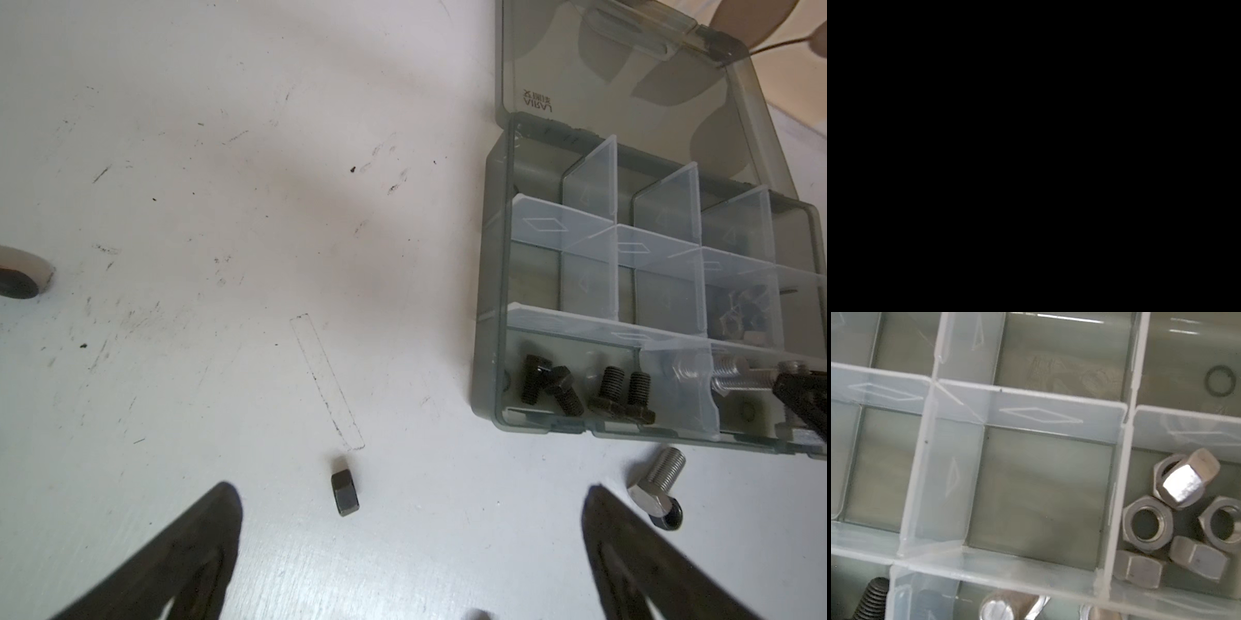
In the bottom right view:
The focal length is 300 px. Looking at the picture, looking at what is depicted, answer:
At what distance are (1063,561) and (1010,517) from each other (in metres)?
0.035

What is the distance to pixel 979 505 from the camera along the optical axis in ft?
0.536

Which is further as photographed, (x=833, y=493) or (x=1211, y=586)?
(x=833, y=493)

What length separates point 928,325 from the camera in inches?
7.26

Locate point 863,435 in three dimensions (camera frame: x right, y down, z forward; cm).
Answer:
(-9.5, -1.5, 18.0)

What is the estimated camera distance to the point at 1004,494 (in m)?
0.162

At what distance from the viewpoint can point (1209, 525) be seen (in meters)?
0.132

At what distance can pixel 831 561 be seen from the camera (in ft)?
0.561

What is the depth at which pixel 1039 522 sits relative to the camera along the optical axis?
157 millimetres

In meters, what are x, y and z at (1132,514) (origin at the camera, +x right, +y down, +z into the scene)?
(0.047, 0.022, 0.142)

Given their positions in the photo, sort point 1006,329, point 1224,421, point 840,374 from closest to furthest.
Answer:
point 1224,421, point 840,374, point 1006,329

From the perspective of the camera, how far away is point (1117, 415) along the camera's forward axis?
4.56 inches

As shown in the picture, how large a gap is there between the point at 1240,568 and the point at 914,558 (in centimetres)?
14.6

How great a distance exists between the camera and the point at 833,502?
171mm

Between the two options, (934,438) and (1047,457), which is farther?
(1047,457)

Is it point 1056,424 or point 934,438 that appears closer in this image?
point 934,438

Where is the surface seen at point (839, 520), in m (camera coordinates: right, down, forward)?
(-0.107, 0.029, 0.174)

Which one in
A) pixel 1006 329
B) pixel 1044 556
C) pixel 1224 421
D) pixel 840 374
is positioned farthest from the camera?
pixel 1006 329

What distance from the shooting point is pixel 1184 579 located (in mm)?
140

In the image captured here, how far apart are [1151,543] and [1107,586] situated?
4.8 cm

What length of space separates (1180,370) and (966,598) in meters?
0.157

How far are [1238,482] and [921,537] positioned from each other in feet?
0.476
